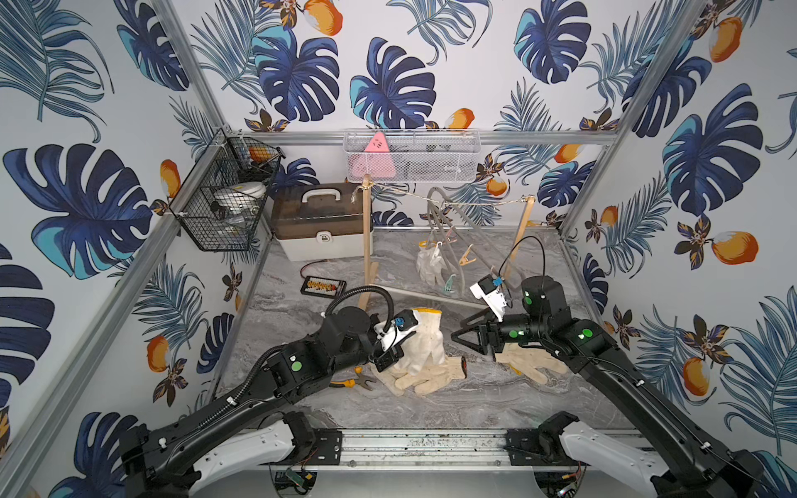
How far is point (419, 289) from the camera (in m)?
1.049
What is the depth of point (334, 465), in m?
0.734
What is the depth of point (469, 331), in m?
0.624
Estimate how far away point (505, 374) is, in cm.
88.0
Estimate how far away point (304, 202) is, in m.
1.020
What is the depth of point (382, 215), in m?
1.245
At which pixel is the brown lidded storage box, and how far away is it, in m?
(314, 220), 0.973 m
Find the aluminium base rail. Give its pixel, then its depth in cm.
(331, 451), 74.9 cm
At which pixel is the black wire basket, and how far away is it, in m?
(221, 205), 0.830 m
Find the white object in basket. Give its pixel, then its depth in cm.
(241, 197), 81.6 cm
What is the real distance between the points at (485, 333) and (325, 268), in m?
0.691
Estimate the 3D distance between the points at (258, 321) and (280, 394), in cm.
59.4
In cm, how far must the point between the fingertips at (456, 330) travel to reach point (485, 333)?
9.9
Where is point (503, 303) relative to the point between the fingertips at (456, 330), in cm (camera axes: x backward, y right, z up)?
5.7, 8.4, 6.7
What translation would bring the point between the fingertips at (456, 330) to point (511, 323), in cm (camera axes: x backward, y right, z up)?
7.8, 9.3, 3.0
